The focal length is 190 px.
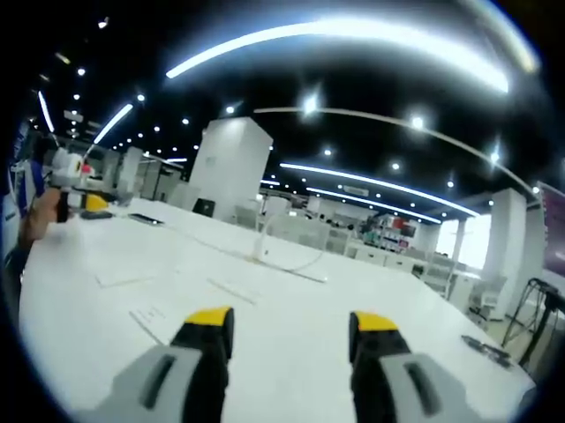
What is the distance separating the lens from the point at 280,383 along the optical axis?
12.3 cm

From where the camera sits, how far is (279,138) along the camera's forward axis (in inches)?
165.10

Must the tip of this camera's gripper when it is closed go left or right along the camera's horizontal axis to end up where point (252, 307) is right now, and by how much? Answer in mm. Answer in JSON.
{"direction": "left", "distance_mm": 68}

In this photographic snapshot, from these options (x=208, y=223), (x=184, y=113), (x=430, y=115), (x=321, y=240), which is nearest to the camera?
(x=208, y=223)

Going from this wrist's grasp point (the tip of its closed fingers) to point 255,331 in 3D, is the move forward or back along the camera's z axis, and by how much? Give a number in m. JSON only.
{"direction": "forward", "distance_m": 0.074}

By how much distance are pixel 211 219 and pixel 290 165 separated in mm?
4160

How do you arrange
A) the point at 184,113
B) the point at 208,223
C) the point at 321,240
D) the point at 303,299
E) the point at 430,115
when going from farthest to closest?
the point at 184,113, the point at 430,115, the point at 321,240, the point at 208,223, the point at 303,299

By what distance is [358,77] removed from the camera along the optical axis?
1813 mm

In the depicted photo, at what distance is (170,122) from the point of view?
3.598 metres

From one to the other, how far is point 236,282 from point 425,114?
10.582ft

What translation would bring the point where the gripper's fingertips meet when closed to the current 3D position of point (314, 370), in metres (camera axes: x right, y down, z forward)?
(0.016, 0.098, 0.021)

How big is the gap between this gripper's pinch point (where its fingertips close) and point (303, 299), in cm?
23.5

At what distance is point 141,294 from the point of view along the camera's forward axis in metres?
0.179

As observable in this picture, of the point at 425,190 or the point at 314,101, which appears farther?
the point at 425,190

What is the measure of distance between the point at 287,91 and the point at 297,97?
21.2 centimetres

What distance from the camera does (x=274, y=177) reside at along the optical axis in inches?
204.30

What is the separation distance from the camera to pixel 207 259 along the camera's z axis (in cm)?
42.3

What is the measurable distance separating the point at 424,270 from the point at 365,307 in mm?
2470

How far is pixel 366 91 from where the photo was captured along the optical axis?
2003 millimetres

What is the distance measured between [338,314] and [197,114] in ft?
14.810

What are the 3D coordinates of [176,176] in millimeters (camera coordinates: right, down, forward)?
(-3218, -1358, 4497)

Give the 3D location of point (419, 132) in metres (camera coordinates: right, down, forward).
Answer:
(2.290, -1.604, 2.362)

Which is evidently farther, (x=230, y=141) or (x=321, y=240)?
(x=230, y=141)

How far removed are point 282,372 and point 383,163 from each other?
4.593m

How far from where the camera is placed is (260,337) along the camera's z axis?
193mm

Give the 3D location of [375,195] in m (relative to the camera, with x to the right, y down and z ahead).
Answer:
(2.429, -0.810, 4.770)

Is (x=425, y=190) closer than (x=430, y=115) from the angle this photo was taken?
No
